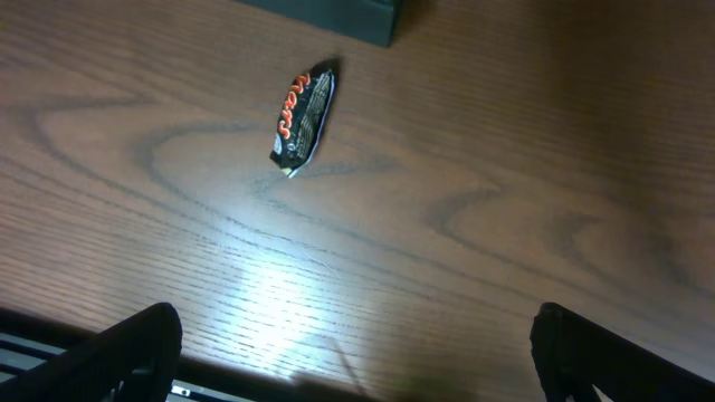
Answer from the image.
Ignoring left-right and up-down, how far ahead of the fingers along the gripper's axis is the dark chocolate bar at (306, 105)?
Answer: 18.0 cm
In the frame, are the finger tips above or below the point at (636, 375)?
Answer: above
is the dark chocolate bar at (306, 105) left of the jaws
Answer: yes
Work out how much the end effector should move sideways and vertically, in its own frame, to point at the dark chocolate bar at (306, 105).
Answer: left 3.4 cm / up 2.7 cm
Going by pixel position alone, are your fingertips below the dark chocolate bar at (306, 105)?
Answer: yes
